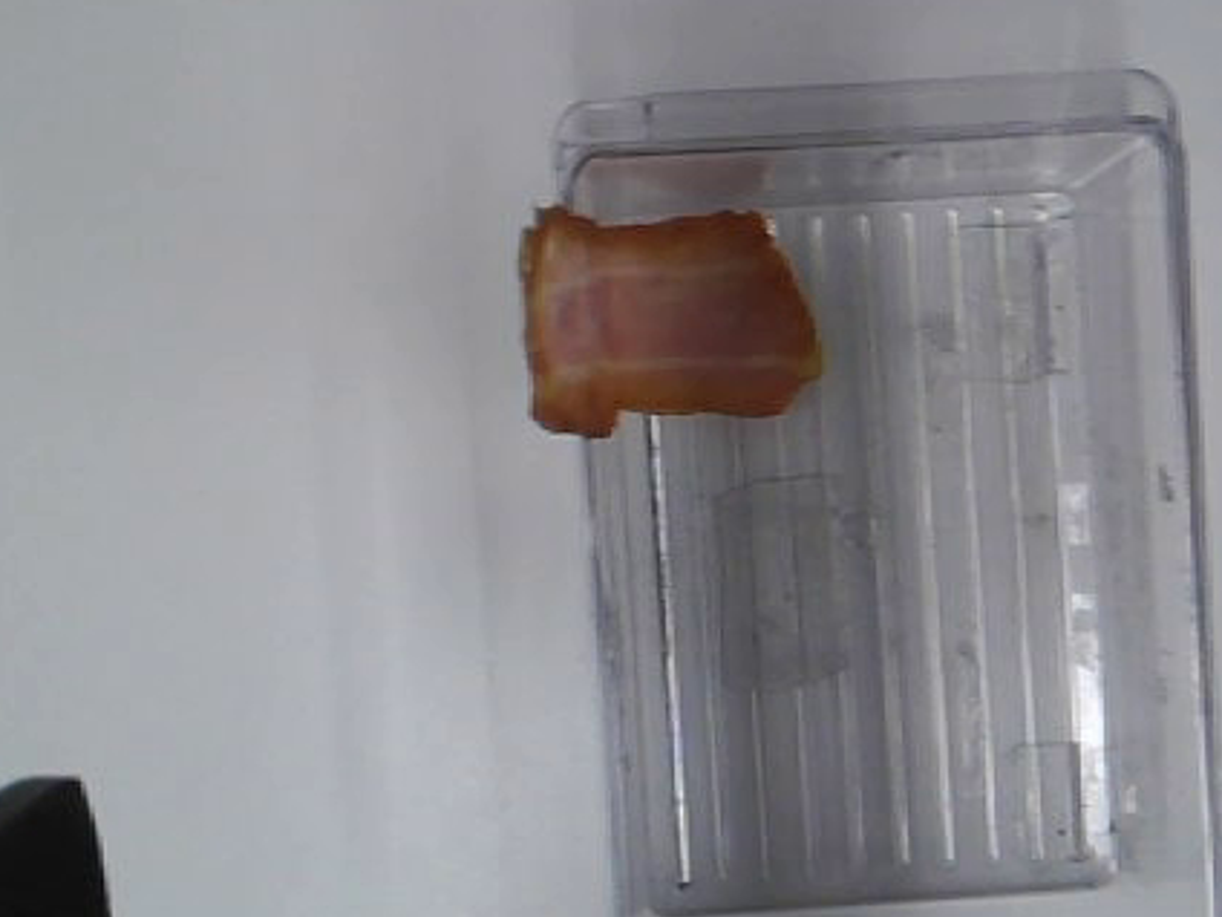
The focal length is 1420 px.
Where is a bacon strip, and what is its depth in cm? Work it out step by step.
Location: (678, 315)
Endpoints: (667, 223), (675, 414)
Size in the image = √((675 - 667)² + (414 - 223)²) = 191 px
Real size ≈ 4.6 cm
Distance from the camera = focal length · real size / size in the image = 1420 · 4.6 / 191 = 34.2 cm
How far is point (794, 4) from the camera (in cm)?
34.8
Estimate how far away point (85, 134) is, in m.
0.34
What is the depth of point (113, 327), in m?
0.34
